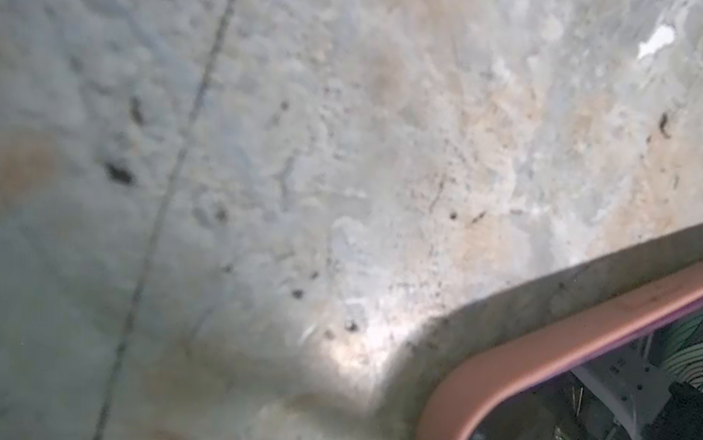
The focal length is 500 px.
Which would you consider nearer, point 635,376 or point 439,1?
point 439,1

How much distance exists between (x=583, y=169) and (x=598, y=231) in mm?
14

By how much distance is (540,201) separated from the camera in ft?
0.29

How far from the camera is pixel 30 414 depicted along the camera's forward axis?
0.211ft

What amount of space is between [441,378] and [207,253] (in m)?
0.04

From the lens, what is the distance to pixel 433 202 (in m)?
0.08

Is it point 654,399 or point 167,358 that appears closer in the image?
point 167,358

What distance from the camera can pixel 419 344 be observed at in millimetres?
84

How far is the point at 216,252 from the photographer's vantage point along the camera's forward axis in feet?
0.22

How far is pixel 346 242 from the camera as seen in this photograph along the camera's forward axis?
0.07 meters

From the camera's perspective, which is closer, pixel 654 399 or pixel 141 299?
pixel 141 299

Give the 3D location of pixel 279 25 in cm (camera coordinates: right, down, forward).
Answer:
(-0.8, -2.2, 6.6)

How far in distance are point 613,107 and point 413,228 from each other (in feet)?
0.16

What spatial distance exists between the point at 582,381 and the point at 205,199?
2.81 inches

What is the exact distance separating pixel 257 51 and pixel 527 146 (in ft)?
0.15

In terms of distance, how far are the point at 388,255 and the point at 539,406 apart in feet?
0.13

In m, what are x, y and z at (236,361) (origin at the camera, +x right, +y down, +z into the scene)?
(-0.015, 0.018, 0.072)

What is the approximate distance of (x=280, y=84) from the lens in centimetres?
6.7

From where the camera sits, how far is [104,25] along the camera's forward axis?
5.9 cm

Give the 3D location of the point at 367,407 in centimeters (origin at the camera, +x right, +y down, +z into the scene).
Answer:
(0.3, 2.9, 8.3)

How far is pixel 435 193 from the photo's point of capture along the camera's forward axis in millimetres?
79
